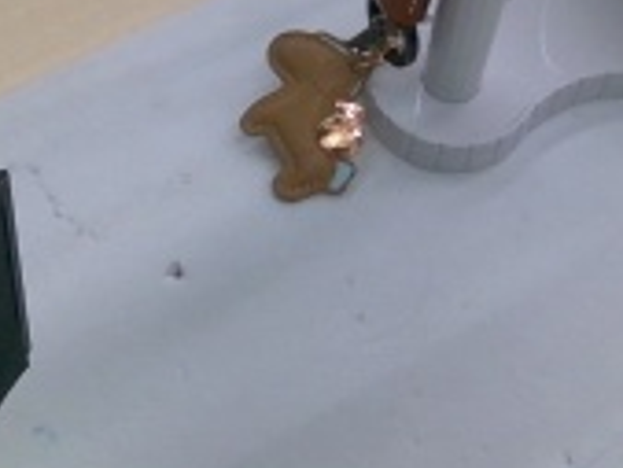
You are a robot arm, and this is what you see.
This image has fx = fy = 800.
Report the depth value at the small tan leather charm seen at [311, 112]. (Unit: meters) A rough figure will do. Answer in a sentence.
The estimated depth of the small tan leather charm seen at [311, 112] from the camera is 0.27 meters.
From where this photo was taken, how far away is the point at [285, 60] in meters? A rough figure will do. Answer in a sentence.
The camera sees the point at [285, 60] at a depth of 0.27 meters.
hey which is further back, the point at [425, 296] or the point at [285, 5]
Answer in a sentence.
Between the point at [425, 296] and the point at [285, 5], the object deeper in the scene is the point at [285, 5].
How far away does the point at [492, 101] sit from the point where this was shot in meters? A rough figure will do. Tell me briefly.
The depth at the point at [492, 101] is 0.27 meters.
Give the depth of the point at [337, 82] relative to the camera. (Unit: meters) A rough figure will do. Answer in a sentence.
As far as I can tell, the point at [337, 82] is 0.27 meters from the camera.
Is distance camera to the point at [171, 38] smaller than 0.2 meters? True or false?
false
